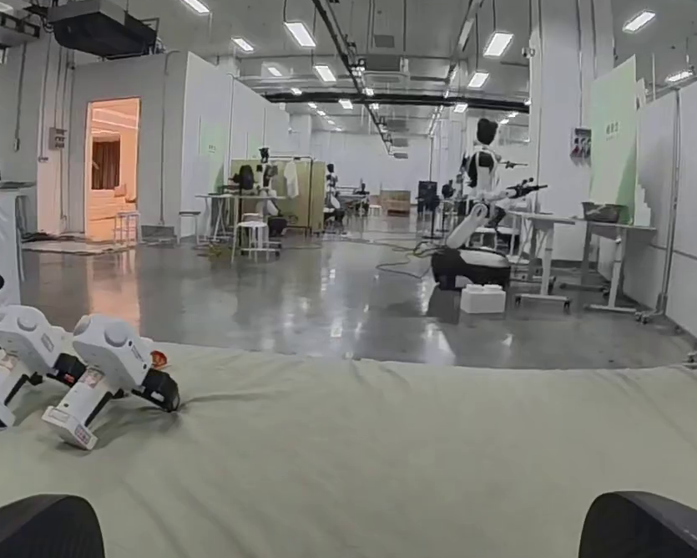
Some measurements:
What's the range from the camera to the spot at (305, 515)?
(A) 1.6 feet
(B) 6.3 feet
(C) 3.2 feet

(A) 1.6 feet

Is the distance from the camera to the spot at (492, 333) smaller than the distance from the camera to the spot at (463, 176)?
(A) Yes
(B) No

(A) Yes

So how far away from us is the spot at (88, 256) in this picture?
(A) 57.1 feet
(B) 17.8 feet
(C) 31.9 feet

(B) 17.8 feet

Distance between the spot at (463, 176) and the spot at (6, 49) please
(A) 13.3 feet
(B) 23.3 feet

(B) 23.3 feet

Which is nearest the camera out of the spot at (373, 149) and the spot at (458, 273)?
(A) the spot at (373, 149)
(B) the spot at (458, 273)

(B) the spot at (458, 273)

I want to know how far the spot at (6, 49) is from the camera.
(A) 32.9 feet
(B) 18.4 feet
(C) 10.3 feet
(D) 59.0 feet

(B) 18.4 feet

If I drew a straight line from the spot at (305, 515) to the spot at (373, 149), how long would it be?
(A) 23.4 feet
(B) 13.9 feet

(A) 23.4 feet

